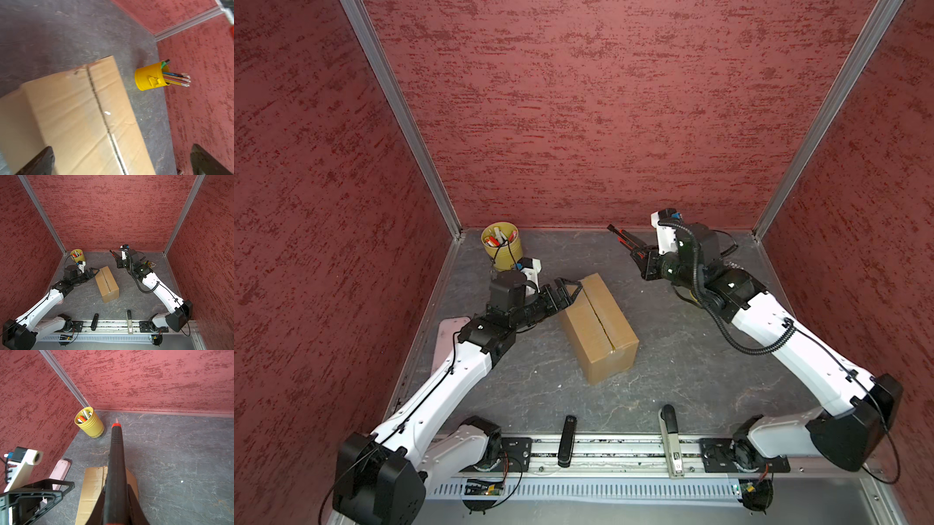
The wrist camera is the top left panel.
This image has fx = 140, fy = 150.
Prompt: Tell the distance of the fingers tips to the box near (76, 122).
Response: 67 millimetres.

